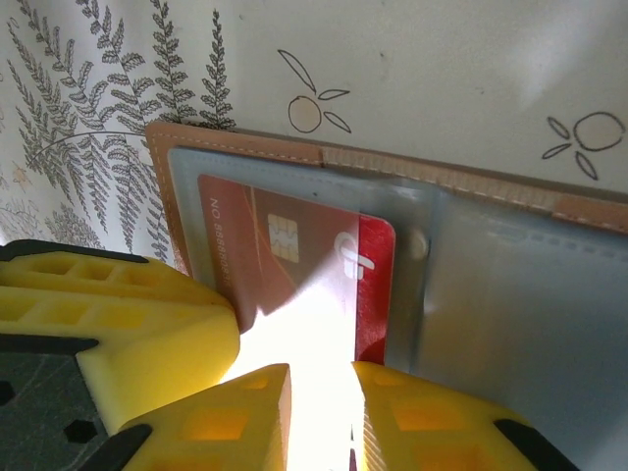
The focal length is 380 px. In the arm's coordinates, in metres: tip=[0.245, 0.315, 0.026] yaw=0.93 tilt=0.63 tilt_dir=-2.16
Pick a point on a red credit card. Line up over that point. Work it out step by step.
Red credit card: pixel (273, 240)
Spot straight below the gripper: (336, 364)
Gap right in the image ≈ -0.018 m
Gap up in the image ≈ 0.030 m
Image right, in the arm's axes = (cos(yaw), sin(yaw)) = (cos(0.93), sin(0.93)) = (0.598, 0.802)
Image up, in the arm's axes = (-sin(yaw), cos(yaw)) = (-0.802, 0.598)
Move = gap right × image right + gap up × image up = -0.018 × (0.598, 0.802) + 0.030 × (-0.802, 0.598) = (-0.035, 0.004) m
Goal = tip + move = (0.245, 0.315) + (-0.035, 0.004) = (0.210, 0.319) m
Distance to move = √((-0.035)² + 0.004²) = 0.035 m
Lined up already (within 0.02 m)? 0.035 ≥ 0.02, so no
